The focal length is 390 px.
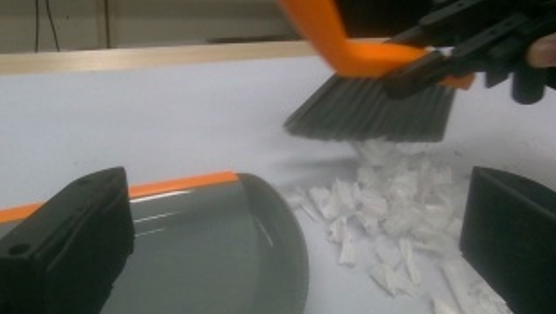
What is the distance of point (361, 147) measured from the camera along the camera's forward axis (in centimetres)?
34.8

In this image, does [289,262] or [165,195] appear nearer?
[289,262]

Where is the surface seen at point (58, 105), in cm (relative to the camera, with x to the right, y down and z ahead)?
(-17.7, -4.2, 30.7)

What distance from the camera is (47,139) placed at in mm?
271

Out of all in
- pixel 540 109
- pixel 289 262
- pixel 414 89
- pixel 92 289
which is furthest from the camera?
pixel 540 109

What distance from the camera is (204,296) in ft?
0.639

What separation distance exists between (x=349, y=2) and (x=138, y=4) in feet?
2.629

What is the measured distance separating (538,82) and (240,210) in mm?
246

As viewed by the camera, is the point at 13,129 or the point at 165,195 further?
the point at 13,129

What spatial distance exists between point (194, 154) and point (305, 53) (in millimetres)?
338

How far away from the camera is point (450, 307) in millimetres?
222

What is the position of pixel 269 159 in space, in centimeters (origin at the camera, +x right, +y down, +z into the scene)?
(-0.7, 0.2, 30.4)

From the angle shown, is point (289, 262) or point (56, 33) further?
point (56, 33)

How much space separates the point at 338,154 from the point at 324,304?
5.85 inches

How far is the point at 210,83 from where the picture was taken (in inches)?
15.41

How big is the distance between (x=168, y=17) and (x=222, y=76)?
1.237 meters

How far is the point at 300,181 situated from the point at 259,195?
5.4 cm

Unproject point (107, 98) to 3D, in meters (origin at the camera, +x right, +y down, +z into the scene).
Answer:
(-0.147, -0.051, 0.331)

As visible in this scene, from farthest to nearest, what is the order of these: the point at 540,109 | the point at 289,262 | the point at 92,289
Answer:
the point at 540,109 > the point at 289,262 > the point at 92,289

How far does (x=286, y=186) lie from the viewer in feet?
0.925

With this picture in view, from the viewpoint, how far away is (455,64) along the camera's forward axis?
0.820ft

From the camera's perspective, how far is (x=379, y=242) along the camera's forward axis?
0.254 m

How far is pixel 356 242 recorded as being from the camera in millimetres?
250
